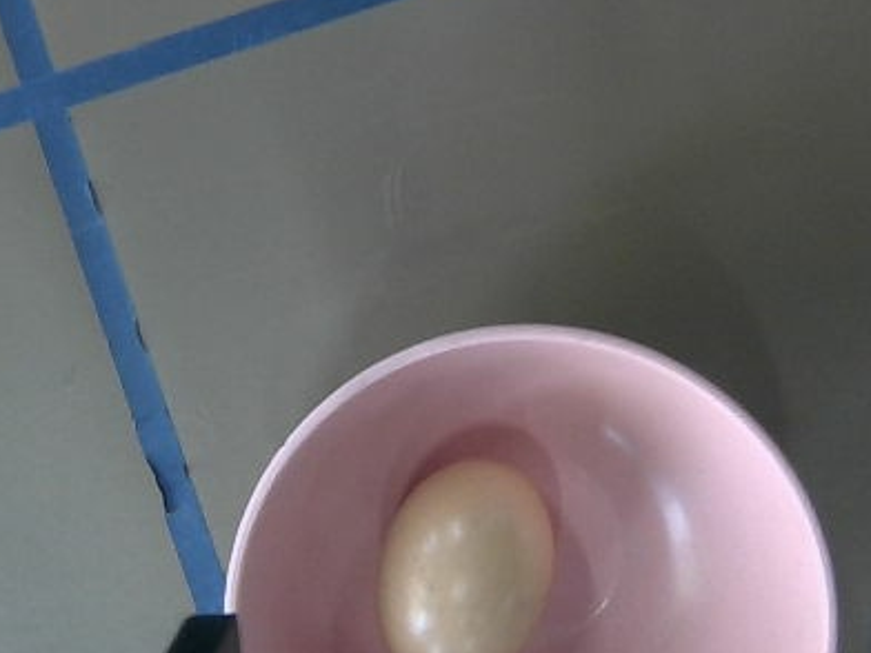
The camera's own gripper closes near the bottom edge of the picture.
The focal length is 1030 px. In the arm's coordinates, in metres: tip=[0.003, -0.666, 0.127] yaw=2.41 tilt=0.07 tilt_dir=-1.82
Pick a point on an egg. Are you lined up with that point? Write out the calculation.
Egg: at (469, 543)
Spot straight below the gripper: (530, 470)
Error right in the picture ≈ -0.016 m
Error up in the picture ≈ -0.015 m
Picture right, in the arm's axes = (cos(yaw), sin(yaw)) = (cos(2.41), sin(2.41)) = (-0.744, 0.668)
Picture up, in the arm's axes = (-sin(yaw), cos(yaw)) = (-0.668, -0.744)
Move = error right · picture right + error up · picture up = -0.016 · (-0.744, 0.668) + (-0.015) · (-0.668, -0.744) = (0.022, 0.000) m
Target = tip + move = (0.003, -0.666) + (0.022, 0.000) = (0.025, -0.666) m
Length of the move = √(0.022² + 0.000²) = 0.022 m
Lined up (within 0.02 m)? 0.022 ≥ 0.02, so no
